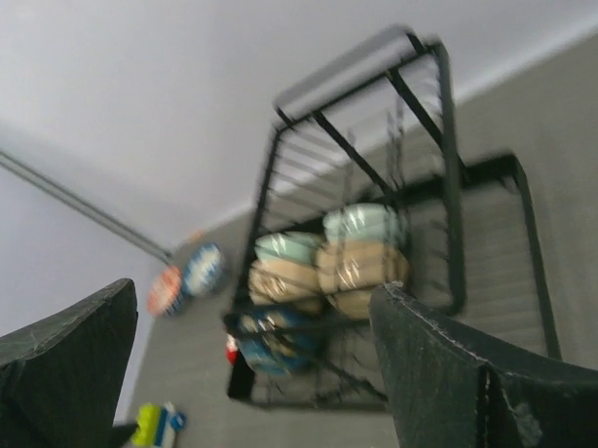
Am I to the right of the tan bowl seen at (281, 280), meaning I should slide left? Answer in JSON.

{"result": false}

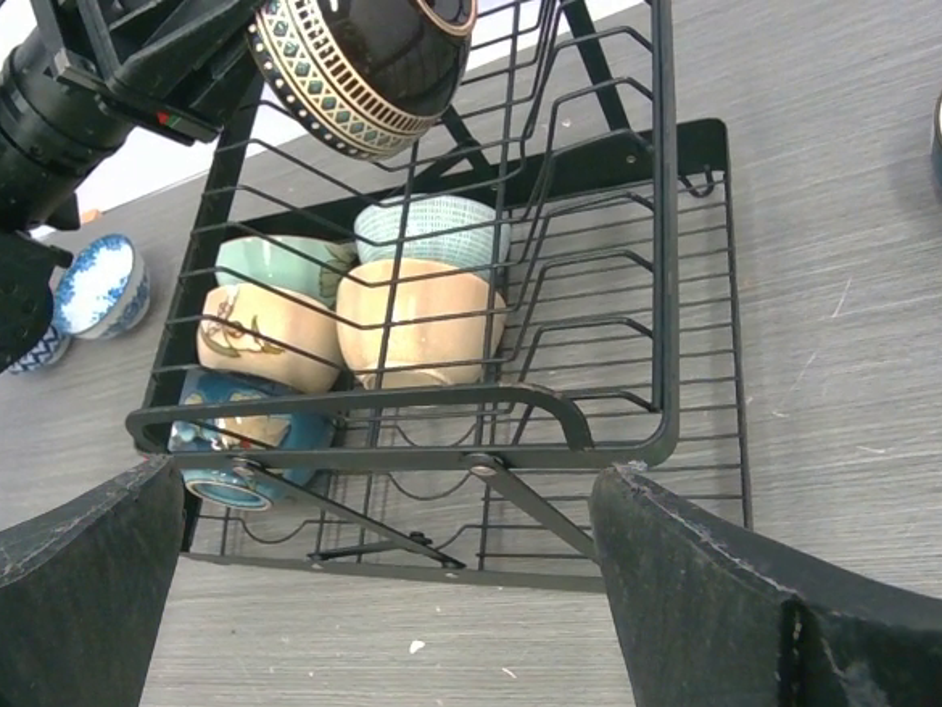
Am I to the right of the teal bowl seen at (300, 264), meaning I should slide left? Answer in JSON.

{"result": true}

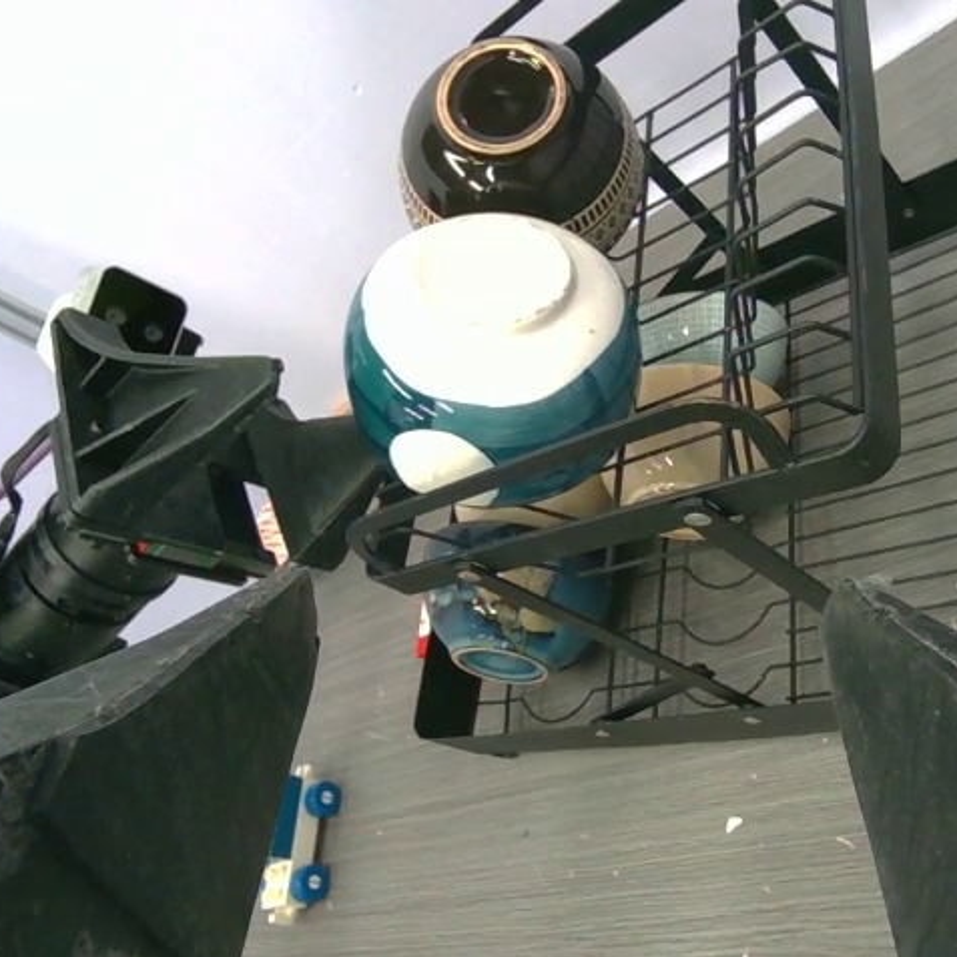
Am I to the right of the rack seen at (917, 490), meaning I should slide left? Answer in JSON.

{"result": false}

